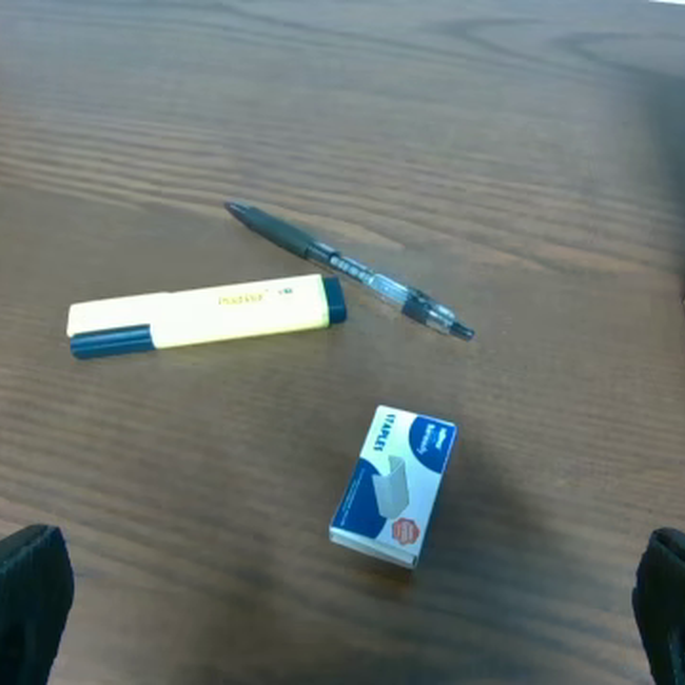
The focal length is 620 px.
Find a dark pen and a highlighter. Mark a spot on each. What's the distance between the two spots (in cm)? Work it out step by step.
Dark pen: at (417, 305), depth ≈ 27.9 cm
Highlighter: at (282, 305), depth ≈ 26.7 cm
Difference in the image plane ≈ 6.0 cm
Depth difference = 27.9 - 26.7 = 1.2 cm
Total distance = √(difference in the image plane² + depth difference²) = √(6.0² + 1.2²) = 6.1 cm
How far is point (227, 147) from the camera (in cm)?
36.0
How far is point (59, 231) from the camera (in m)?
0.313
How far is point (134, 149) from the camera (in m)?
0.358
